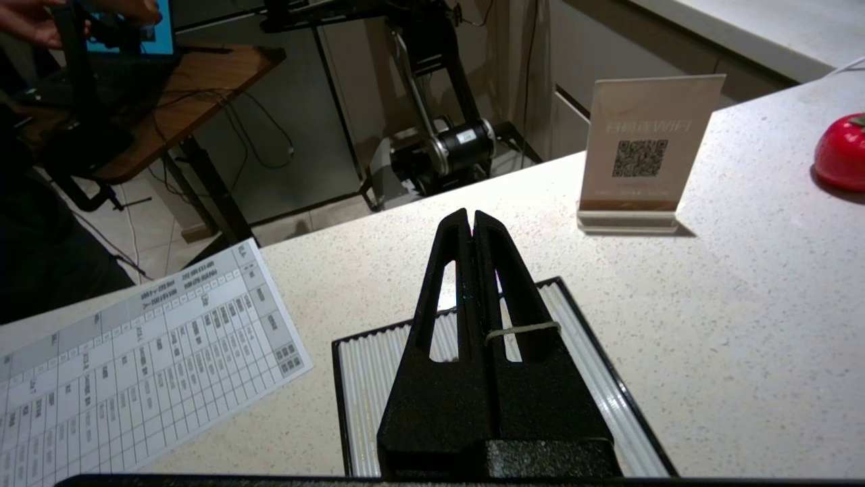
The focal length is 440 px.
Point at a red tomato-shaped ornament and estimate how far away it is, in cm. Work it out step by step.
Pixel: (839, 156)
Edges: (839, 118), (839, 187)
Size in the image = 187 - 118 = 69 px
Physical size ≈ 7.0 cm
Distance from the camera = focal length · physical size / size in the image = 440 · 7.0 / 69 = 44.6 cm
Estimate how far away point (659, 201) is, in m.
0.456
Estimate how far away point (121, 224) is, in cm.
191.3
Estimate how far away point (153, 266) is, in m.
1.736
